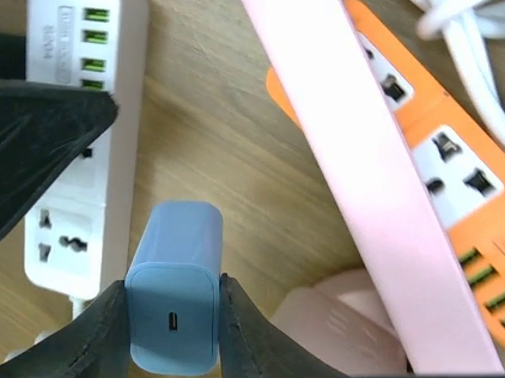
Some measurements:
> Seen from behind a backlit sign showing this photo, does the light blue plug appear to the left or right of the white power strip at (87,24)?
left
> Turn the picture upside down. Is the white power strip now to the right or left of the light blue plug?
right
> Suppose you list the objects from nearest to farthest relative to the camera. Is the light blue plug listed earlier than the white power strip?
yes
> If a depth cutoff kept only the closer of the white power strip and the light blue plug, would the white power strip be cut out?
yes
